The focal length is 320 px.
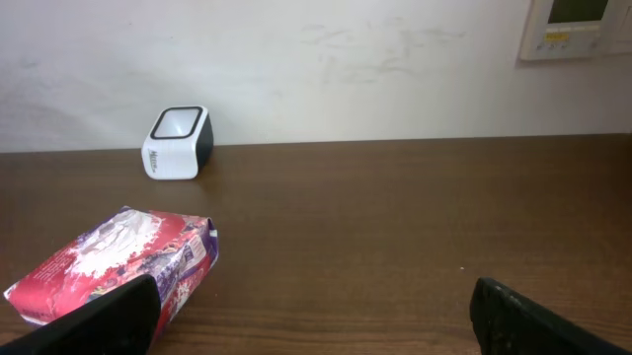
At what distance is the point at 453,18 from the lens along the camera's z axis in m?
0.516

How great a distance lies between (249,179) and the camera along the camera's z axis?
20.16 inches

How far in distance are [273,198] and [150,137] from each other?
23.5 cm

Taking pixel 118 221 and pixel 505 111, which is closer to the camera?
pixel 118 221

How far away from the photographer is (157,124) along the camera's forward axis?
21.30 inches

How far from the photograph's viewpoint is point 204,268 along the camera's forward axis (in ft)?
1.005

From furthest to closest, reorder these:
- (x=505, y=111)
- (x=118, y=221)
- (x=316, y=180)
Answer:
(x=505, y=111) → (x=316, y=180) → (x=118, y=221)

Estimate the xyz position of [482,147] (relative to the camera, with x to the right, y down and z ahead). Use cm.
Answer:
(30.3, -5.2, 57.2)

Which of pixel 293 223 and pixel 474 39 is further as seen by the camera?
pixel 474 39

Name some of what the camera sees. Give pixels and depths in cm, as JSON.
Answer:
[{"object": "wall panel", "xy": [578, 25], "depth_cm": 50.0}]

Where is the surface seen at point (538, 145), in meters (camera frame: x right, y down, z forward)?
(0.403, -0.055, 0.568)

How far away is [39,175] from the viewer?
57.3cm

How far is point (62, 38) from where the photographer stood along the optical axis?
56.2cm

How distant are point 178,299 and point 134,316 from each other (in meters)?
0.204

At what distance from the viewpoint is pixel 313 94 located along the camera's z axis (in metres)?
0.589

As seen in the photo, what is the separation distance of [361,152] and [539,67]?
13.25 inches

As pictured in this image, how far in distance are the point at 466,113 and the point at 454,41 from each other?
5.26 inches

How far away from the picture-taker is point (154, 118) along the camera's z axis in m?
0.627
